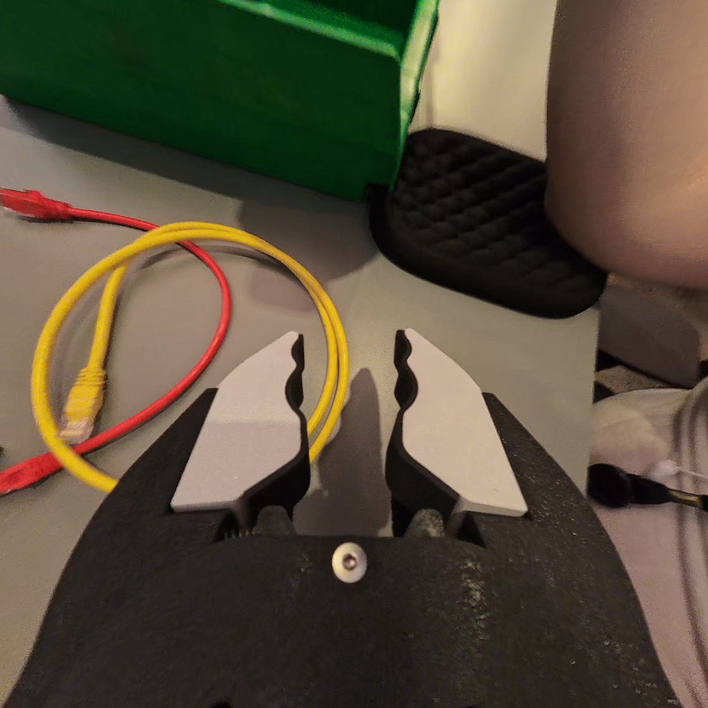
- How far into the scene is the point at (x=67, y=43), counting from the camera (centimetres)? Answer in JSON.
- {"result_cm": 15.6}
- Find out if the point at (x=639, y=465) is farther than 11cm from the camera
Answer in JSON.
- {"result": true}
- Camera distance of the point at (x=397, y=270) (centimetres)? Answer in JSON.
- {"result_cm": 21.8}
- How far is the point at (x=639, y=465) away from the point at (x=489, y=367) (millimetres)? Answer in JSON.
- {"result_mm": 158}
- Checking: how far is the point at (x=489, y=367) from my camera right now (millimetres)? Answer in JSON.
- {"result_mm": 210}
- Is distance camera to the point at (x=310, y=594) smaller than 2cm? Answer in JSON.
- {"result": false}
